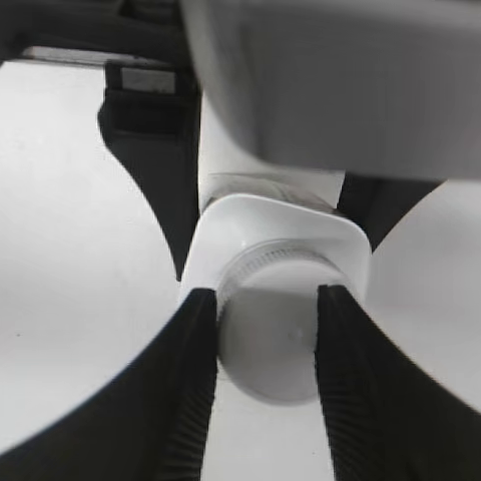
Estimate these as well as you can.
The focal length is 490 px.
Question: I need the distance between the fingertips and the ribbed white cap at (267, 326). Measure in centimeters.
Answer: 0.9 centimetres

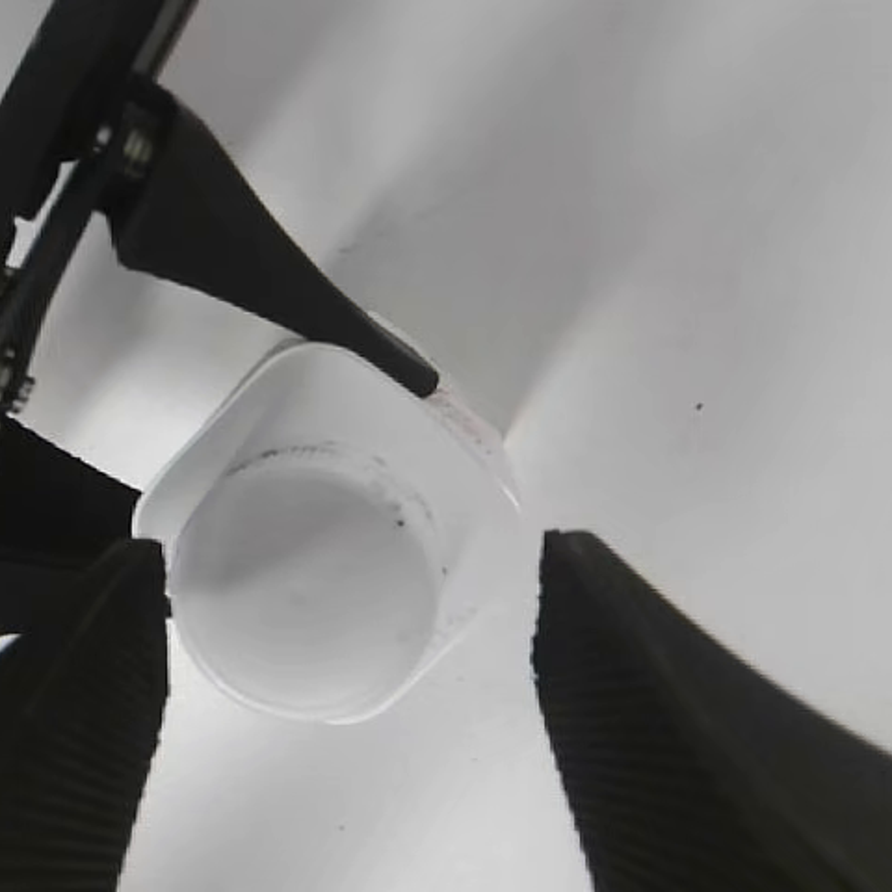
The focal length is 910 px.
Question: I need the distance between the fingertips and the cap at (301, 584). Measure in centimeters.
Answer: 1.2 centimetres

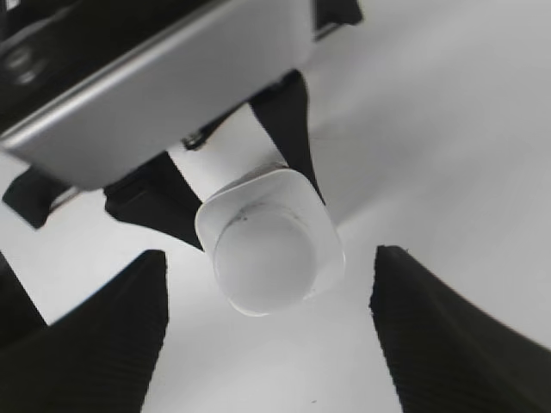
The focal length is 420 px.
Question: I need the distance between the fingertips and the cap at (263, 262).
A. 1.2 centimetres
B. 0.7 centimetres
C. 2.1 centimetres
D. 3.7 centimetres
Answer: D. 3.7 centimetres

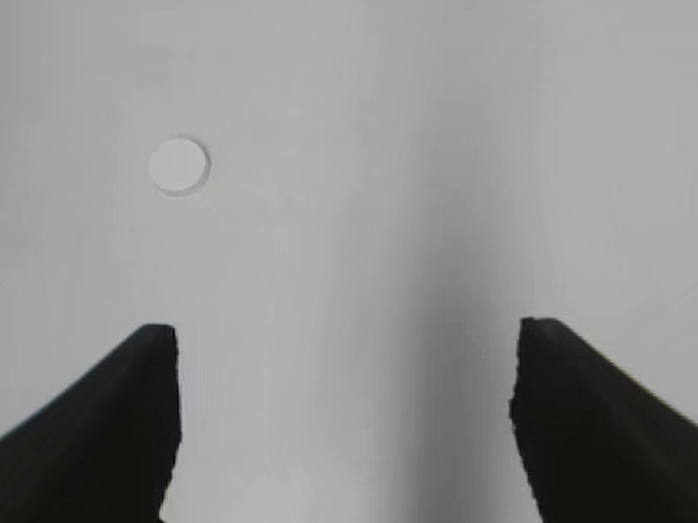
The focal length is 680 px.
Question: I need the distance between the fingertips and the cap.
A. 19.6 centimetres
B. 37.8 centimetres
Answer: B. 37.8 centimetres

